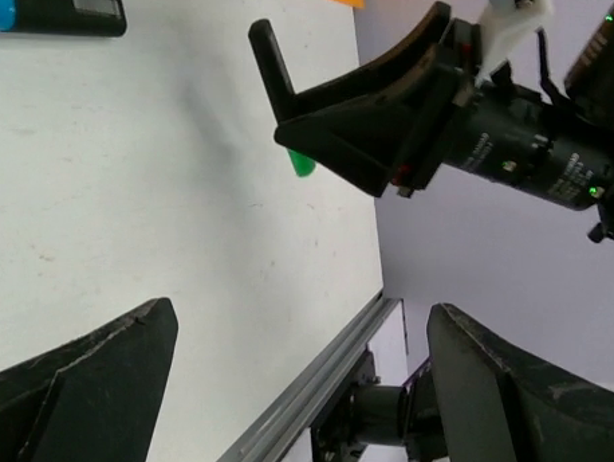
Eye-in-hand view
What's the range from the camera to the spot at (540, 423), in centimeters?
Around 7.2 centimeters.

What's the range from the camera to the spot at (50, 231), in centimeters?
Around 23.3 centimeters.

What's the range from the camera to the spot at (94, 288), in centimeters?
Around 25.5 centimeters.

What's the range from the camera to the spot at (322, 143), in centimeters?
Around 33.1 centimeters.

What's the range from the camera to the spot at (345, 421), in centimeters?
Around 53.7 centimeters.

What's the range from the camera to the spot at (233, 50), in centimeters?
Around 39.8 centimeters.

